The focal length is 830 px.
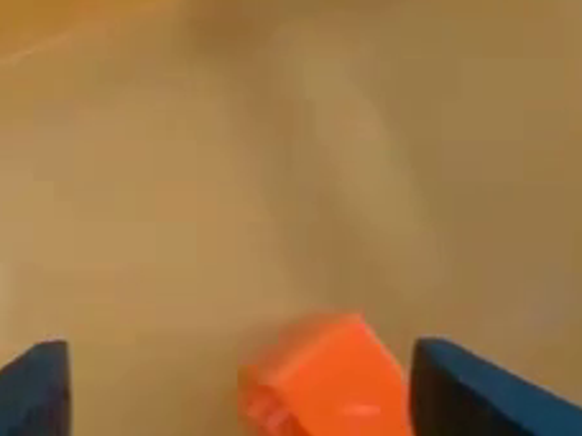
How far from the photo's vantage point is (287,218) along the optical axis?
17.7 centimetres

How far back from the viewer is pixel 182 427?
0.164 m

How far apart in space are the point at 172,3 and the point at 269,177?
43 mm

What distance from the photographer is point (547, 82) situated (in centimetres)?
19.6

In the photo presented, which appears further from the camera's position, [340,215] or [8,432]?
[340,215]

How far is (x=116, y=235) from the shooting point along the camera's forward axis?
0.167m

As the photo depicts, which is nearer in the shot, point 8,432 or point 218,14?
point 8,432

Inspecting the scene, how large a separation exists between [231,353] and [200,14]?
7.3 cm

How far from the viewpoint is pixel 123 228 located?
0.549 ft

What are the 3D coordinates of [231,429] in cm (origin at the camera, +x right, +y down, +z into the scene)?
(-1.2, 4.3, 16.6)

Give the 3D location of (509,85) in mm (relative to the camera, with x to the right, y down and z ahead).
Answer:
(48, -30, 194)

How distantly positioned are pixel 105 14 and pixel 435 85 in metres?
0.074

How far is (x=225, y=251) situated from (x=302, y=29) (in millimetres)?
52

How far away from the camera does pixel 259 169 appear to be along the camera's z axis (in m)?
0.177

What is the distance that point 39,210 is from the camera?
6.44 inches

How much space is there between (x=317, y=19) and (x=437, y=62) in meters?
0.029

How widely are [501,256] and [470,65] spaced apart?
0.043 m

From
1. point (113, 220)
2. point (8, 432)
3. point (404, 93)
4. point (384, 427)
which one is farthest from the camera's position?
point (404, 93)

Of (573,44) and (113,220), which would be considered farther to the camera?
(573,44)

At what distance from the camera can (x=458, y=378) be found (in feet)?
0.308

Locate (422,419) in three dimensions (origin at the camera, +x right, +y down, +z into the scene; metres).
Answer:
(0.015, 0.024, 0.103)

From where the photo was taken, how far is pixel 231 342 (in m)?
0.170

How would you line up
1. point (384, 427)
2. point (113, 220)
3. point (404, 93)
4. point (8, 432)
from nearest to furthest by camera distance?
1. point (8, 432)
2. point (384, 427)
3. point (113, 220)
4. point (404, 93)
